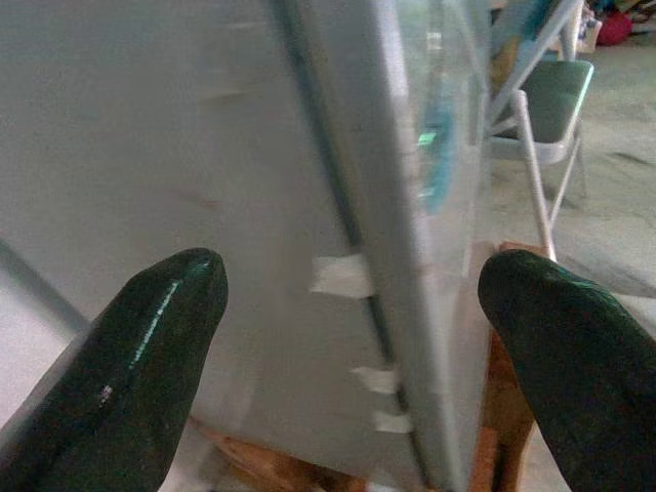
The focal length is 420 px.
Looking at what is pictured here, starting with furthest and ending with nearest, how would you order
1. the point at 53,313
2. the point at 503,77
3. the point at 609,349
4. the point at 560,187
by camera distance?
the point at 560,187
the point at 503,77
the point at 53,313
the point at 609,349

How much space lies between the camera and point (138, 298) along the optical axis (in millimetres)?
69

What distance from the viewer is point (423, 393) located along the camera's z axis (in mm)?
316

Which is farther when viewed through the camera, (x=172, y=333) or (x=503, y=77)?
(x=503, y=77)

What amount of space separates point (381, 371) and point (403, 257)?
0.136 meters

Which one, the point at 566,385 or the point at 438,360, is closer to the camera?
the point at 566,385

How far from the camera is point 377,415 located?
0.382 m

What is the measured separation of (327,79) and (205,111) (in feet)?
0.223

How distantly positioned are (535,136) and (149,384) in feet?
2.731

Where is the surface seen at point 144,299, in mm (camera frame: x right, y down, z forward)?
(-31, 9, 69)

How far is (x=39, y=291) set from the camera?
50.1cm

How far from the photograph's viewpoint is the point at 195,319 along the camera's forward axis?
0.268 feet

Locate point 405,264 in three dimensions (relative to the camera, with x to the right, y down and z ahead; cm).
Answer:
(4.0, 1.1, 22.2)

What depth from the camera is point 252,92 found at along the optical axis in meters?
0.181

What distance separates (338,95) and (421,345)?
0.572 feet

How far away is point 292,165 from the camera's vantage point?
203mm

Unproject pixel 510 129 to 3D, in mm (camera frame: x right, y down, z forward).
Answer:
(327, -208, 750)

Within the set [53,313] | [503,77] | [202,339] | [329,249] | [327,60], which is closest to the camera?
[202,339]

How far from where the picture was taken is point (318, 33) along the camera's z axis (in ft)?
0.492

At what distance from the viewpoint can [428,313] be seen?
24.9cm

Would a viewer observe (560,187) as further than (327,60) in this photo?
Yes

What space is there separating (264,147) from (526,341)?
0.502 ft

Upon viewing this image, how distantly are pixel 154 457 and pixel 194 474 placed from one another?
846mm
